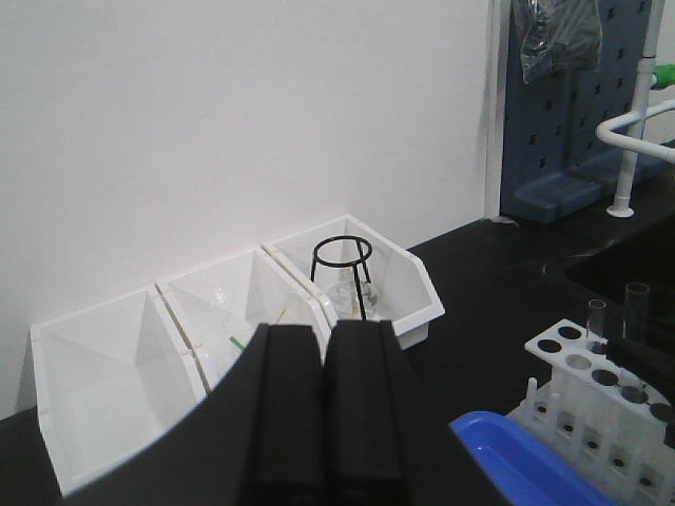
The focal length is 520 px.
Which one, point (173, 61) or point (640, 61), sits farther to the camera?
point (640, 61)

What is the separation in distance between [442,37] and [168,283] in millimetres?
561

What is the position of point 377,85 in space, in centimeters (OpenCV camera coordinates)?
(7.7, -22.2, 79.9)

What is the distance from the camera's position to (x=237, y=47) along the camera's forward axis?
0.673m

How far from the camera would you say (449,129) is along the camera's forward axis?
0.903 m

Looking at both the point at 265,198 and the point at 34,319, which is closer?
the point at 34,319

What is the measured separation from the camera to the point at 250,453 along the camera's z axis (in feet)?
0.242

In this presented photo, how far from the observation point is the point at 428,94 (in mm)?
855

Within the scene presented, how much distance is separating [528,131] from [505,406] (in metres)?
0.534

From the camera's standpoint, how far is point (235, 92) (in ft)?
2.274

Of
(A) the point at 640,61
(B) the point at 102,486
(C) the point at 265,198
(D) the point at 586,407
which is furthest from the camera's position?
(A) the point at 640,61

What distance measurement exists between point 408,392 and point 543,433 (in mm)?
540

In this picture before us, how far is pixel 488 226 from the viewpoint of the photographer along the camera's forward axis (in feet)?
3.361

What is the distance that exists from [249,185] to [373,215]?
0.239 meters

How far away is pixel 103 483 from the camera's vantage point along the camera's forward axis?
0.067 m

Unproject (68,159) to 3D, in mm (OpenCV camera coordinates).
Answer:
(-305, -85, 621)

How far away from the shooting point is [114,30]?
59.8 centimetres

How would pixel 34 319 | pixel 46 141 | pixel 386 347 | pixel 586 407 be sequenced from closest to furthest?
1. pixel 386 347
2. pixel 586 407
3. pixel 46 141
4. pixel 34 319

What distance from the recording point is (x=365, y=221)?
88.2 cm

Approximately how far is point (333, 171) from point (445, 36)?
280 millimetres

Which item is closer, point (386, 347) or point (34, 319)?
point (386, 347)

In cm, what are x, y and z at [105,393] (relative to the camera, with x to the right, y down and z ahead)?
(-28.3, 20.9, 67.6)

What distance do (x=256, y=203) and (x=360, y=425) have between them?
0.696 metres
